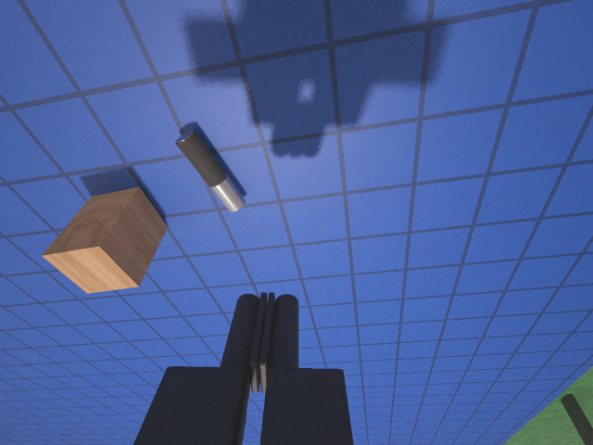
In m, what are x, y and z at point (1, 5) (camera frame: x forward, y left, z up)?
(0.109, 0.106, 0.078)

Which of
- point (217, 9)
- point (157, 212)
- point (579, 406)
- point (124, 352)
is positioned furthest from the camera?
point (579, 406)

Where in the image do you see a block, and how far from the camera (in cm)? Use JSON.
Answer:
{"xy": [108, 242], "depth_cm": 13.7}

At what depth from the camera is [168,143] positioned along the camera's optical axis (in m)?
0.145

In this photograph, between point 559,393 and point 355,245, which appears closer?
point 355,245

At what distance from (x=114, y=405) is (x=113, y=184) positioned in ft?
1.343

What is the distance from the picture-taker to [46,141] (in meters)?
0.146

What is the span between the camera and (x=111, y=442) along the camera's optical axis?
57.8 cm

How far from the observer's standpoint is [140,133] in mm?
142

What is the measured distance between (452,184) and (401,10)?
0.283 ft

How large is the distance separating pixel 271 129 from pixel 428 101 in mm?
69

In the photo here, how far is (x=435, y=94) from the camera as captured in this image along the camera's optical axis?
0.126 meters

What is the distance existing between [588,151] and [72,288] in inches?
12.97

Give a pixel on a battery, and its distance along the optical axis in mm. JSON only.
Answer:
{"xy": [210, 170], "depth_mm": 143}

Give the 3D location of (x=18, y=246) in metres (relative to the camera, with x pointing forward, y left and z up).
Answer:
(0.198, 0.182, -0.015)

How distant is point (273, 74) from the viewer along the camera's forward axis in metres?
0.123

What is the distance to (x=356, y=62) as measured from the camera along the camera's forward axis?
11.9 centimetres

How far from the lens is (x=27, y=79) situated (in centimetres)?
12.6

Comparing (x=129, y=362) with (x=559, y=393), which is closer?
(x=129, y=362)
